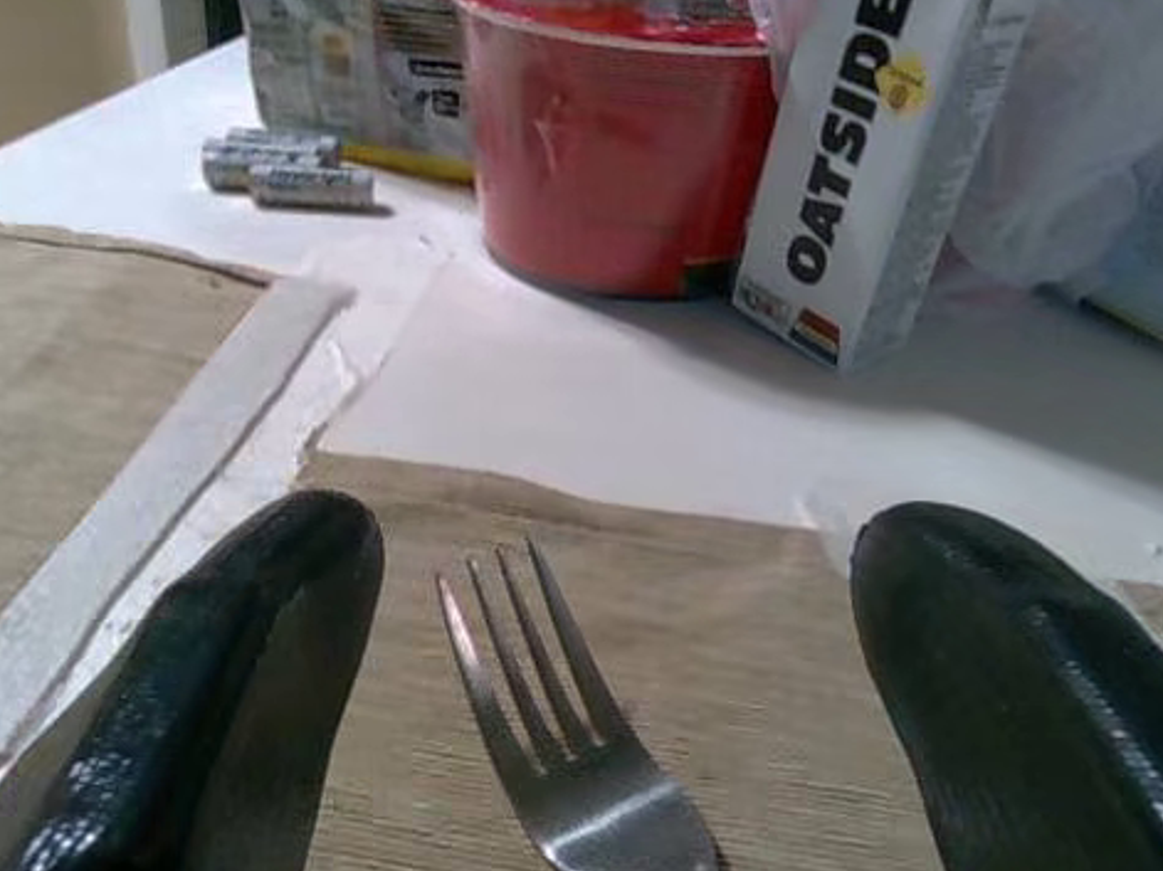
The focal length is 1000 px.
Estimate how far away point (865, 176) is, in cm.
26.1
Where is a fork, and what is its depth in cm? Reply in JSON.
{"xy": [591, 793], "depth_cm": 16.3}
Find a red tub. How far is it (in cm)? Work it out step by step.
Position in the image: (611, 139)
Edge pixels: (471, 126), (767, 144)
Apparent size = √((767 - 471)² + (144 - 126)²) = 297 px
Actual size ≈ 9.3 cm
Depth = focal length × actual size / apparent size = 1000 × 9.3 / 297 = 31.3 cm
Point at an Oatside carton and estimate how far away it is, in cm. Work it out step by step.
Position in the image: (880, 129)
Edge pixels: (781, 107), (974, 159)
Apparent size = √((974 - 781)² + (159 - 107)²) = 200 px
Actual size ≈ 5.2 cm
Depth = focal length × actual size / apparent size = 1000 × 5.2 / 200 = 26.0 cm
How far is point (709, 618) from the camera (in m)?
0.200
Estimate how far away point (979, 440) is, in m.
0.264
